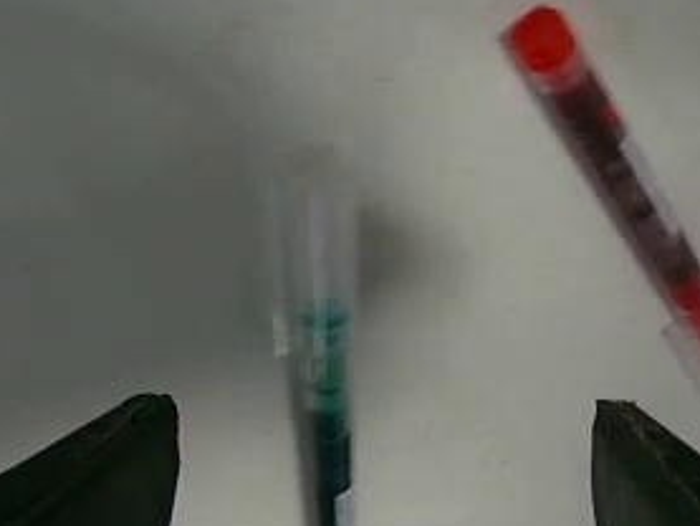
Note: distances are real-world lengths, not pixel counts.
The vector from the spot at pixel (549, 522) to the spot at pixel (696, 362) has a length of 6.3 centimeters.
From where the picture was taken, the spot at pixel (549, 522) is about 26.6 centimeters away.
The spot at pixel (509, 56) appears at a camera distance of 15.9 centimeters.
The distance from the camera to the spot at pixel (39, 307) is 16.3 centimeters.
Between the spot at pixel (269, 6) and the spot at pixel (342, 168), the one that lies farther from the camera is the spot at pixel (342, 168).
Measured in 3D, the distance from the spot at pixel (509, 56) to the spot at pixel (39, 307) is 8.6 centimeters.
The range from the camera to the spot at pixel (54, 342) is 16.9 centimeters.
